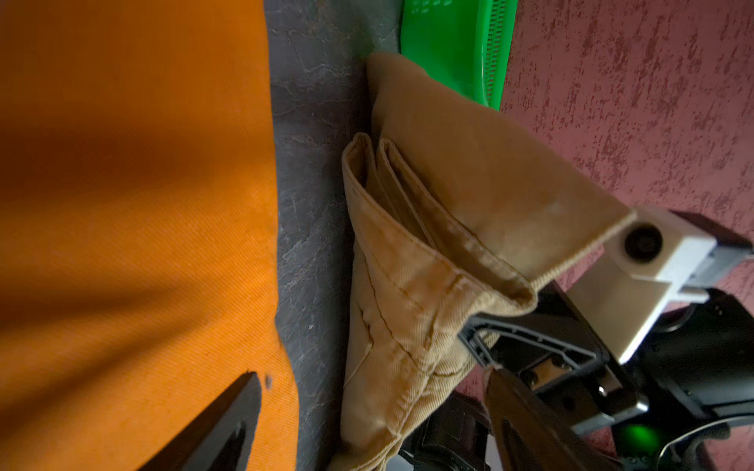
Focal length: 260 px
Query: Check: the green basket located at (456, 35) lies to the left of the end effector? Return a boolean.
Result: false
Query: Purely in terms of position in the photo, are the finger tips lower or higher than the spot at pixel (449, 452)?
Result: higher
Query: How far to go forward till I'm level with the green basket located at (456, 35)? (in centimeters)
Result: 24
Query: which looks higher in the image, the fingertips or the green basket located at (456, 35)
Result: the green basket located at (456, 35)
